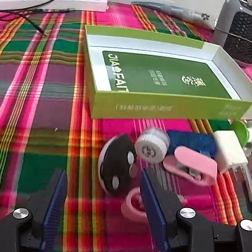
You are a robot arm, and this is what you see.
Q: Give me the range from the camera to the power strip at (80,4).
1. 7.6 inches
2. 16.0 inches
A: 2. 16.0 inches
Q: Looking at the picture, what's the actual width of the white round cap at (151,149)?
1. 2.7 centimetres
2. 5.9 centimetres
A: 1. 2.7 centimetres
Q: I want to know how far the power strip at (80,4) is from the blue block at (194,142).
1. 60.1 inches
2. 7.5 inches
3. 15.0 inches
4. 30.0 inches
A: 3. 15.0 inches
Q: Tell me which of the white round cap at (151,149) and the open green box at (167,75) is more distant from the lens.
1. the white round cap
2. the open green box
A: 2. the open green box
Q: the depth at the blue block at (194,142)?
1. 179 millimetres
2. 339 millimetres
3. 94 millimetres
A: 1. 179 millimetres
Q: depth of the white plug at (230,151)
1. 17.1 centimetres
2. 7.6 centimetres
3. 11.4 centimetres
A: 1. 17.1 centimetres
